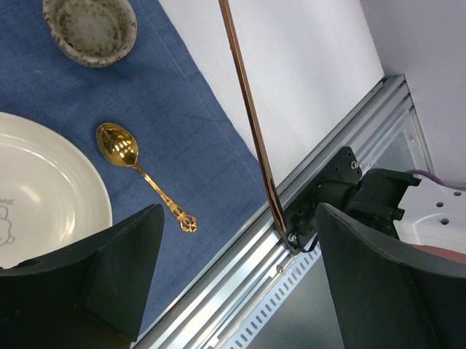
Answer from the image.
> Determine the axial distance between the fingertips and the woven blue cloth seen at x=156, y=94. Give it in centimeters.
Around 18.2 centimeters forward.
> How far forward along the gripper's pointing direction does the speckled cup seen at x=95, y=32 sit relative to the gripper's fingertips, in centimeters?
Looks like 19.7 centimeters.
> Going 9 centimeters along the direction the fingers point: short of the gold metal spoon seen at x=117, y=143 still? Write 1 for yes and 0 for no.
1
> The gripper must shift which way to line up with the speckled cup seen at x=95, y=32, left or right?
Pretty sure it's left.
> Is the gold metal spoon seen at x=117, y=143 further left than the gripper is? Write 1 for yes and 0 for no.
1
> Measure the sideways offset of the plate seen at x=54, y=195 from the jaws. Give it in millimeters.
It comes to 176 millimeters left.
